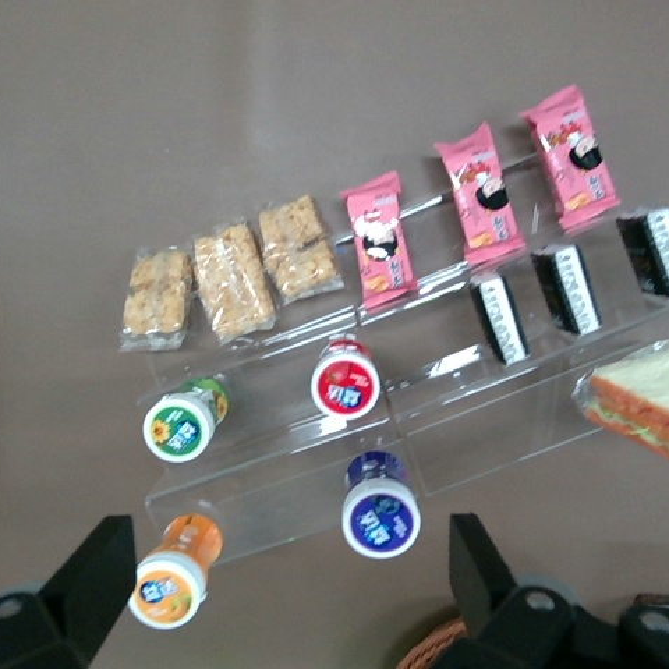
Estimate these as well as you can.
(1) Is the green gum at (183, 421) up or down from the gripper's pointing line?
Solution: down
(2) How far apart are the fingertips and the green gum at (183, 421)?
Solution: ~0.308 m
